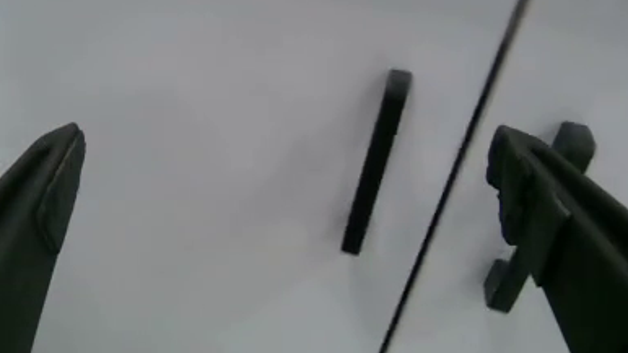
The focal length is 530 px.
Comparing pixel x=368, y=158 and pixel x=33, y=62, the more distant object is pixel x=33, y=62.
Comparing pixel x=589, y=226 and pixel x=342, y=56, the more distant object is pixel x=342, y=56.
Comparing pixel x=397, y=342 and pixel x=469, y=196, the more distant object is pixel x=397, y=342.
